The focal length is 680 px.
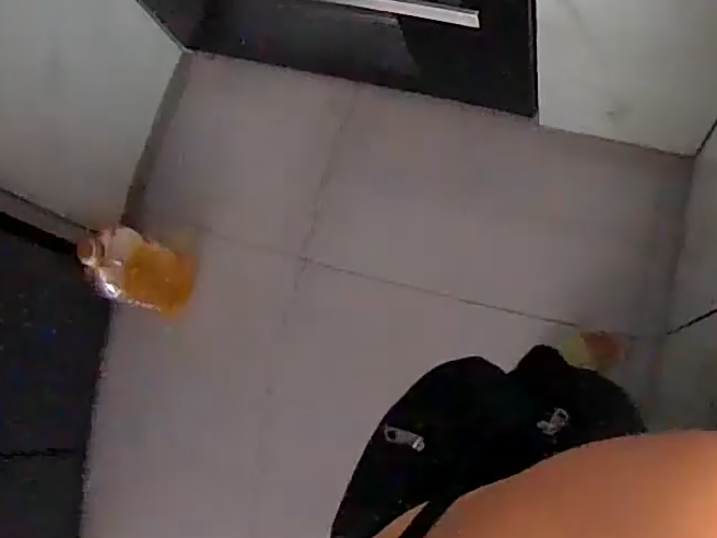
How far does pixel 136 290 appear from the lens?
4.566 ft

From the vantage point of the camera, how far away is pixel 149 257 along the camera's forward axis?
1.362 meters

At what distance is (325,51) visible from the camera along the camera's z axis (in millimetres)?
1363

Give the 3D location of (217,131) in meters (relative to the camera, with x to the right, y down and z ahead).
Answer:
(-0.345, -0.302, 1.549)

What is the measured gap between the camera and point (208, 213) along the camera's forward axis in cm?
158.2

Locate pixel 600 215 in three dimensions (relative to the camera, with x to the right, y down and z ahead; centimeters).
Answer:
(50.6, -11.3, 134.7)

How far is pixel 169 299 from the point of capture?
4.811 feet

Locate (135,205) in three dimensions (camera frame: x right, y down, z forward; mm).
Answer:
(-555, -132, 1580)

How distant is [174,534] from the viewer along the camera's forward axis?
4.530 ft

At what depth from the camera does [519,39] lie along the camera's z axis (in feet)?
3.287

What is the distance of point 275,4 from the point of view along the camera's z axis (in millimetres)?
1347

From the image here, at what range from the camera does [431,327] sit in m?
1.447
